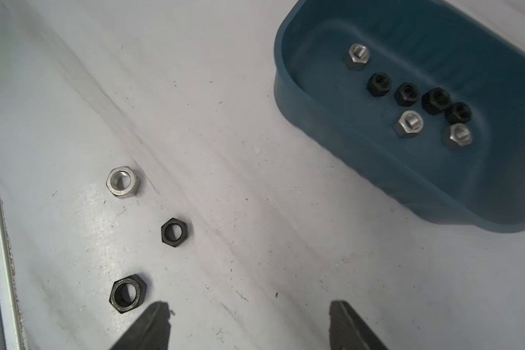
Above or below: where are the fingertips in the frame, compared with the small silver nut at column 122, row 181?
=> Below
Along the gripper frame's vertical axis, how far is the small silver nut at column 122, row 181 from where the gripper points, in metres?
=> Down: 0.023 m
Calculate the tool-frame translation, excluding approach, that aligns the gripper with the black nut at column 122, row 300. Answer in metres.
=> Left: 0.104 m / down: 0.090 m
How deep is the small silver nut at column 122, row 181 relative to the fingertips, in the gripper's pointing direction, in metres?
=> 0.139 m
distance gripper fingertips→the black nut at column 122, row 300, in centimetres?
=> 15.7 cm
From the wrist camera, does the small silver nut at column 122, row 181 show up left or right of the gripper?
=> Left
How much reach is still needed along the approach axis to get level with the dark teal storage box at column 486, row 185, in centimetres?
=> 16.0 cm
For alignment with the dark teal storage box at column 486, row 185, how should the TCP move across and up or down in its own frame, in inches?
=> Right: 9.3 in / down: 1.5 in
